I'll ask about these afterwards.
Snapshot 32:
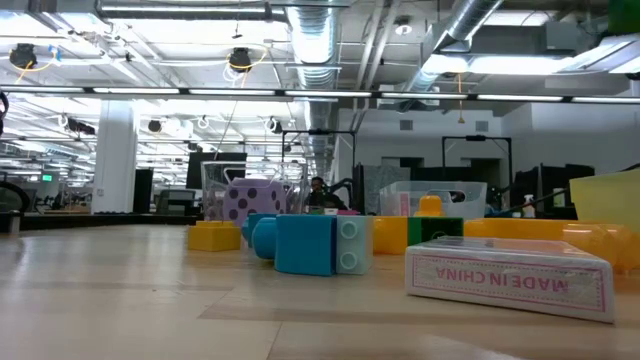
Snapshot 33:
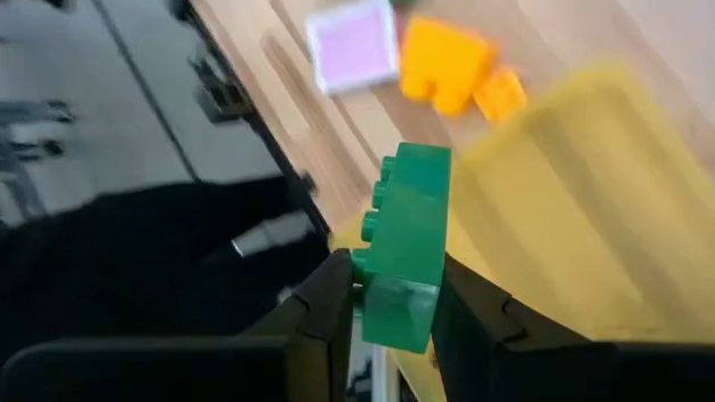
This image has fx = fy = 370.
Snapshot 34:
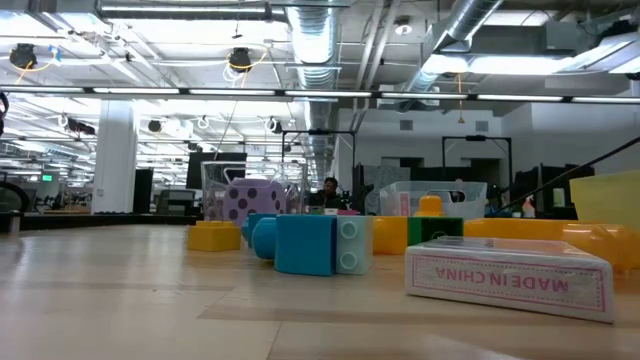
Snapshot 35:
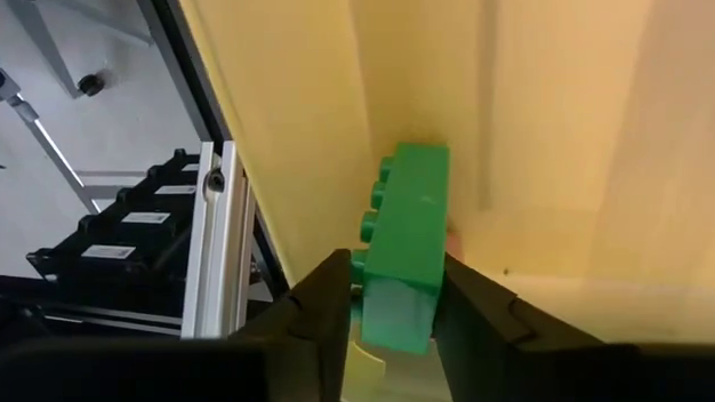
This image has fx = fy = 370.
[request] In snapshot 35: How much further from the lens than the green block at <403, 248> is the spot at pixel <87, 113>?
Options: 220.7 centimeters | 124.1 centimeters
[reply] 124.1 centimeters
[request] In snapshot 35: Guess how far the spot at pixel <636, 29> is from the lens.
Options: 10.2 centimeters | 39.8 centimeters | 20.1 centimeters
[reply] 10.2 centimeters
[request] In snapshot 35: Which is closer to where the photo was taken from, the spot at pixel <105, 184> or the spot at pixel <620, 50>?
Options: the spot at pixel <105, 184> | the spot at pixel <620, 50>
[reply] the spot at pixel <620, 50>
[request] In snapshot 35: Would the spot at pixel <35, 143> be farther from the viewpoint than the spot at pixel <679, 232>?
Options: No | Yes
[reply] Yes
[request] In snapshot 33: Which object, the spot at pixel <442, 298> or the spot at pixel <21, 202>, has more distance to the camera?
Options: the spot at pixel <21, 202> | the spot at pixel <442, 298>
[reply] the spot at pixel <21, 202>
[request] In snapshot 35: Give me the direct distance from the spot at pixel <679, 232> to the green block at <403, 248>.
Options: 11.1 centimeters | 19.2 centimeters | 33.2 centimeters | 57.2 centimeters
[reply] 11.1 centimeters
